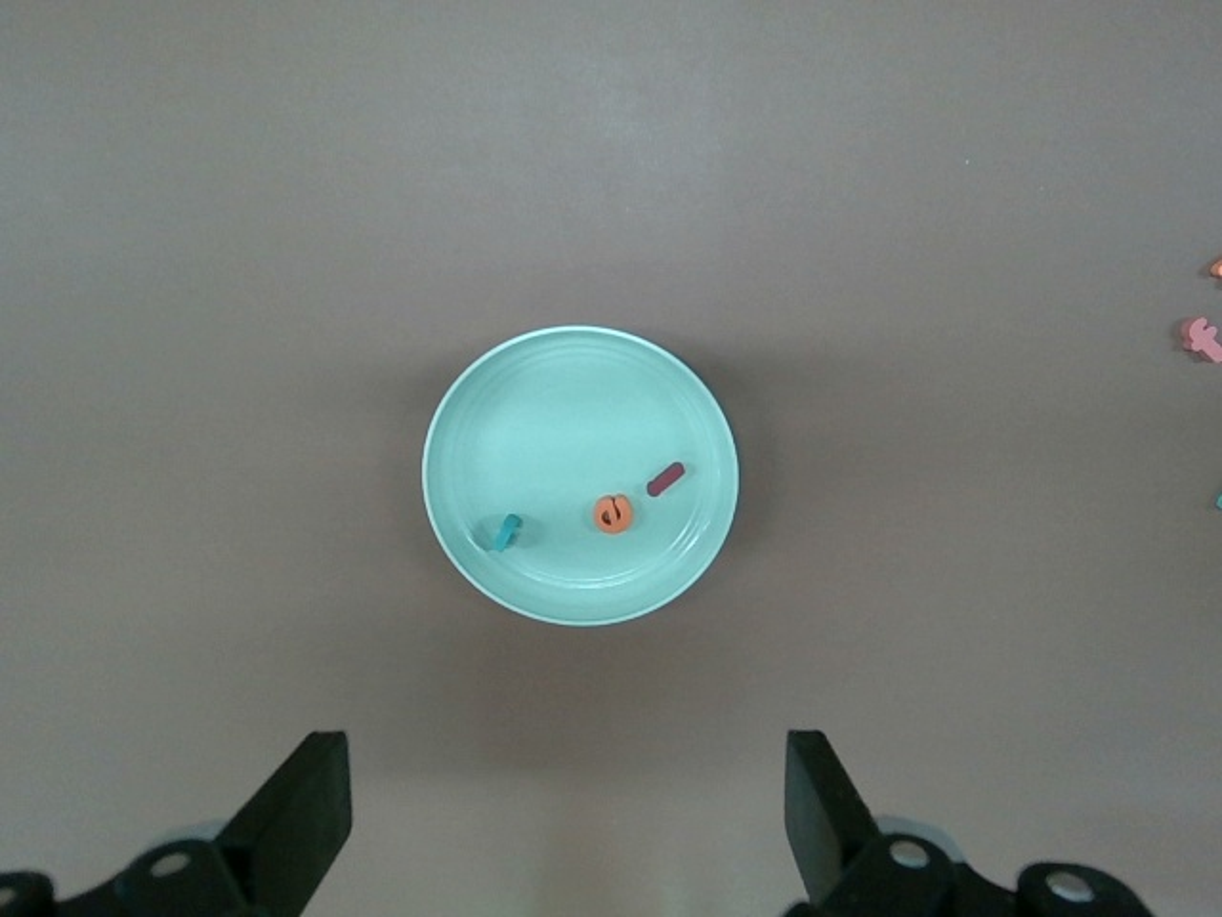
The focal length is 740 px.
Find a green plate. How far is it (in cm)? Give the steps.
Location: (566, 419)
Edge pixels: (422, 476), (737, 476)
Size in the image = 737 - 422 = 315 px
Actual size ≈ 19.7 cm
Depth = focal length · actual size / size in the image = 740 · 19.7 / 315 = 46.3 cm
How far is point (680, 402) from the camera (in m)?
0.463
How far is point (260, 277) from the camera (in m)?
0.450
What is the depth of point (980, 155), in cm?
43.0
